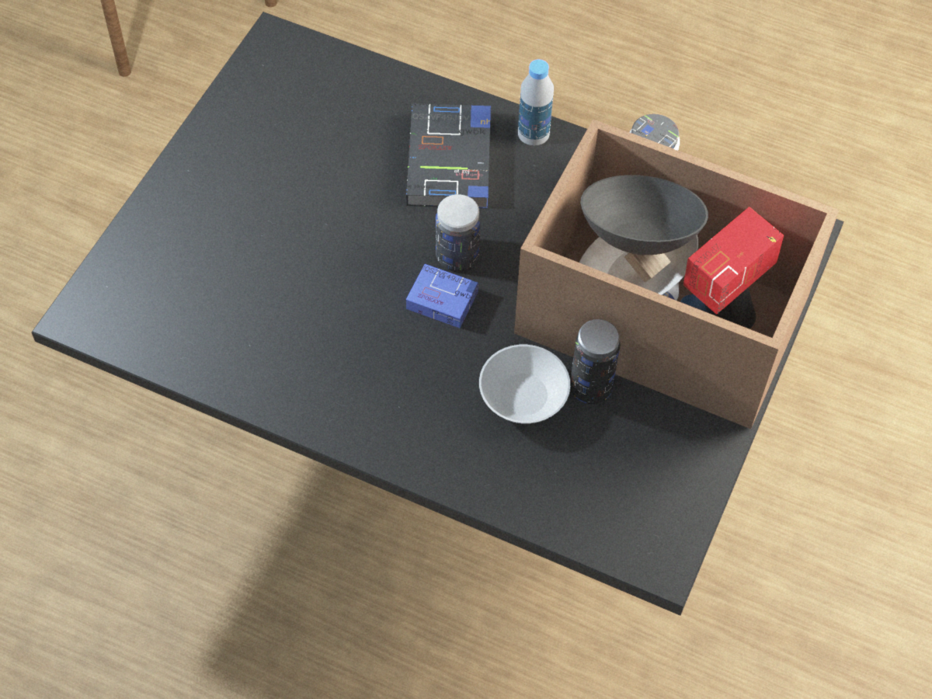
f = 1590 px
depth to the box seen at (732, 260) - 2.20 metres.
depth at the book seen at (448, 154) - 2.55 metres.
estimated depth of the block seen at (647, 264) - 2.29 metres.
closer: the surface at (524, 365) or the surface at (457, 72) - The surface at (524, 365).
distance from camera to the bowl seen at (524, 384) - 2.35 metres.
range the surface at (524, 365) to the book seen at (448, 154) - 0.40 metres.
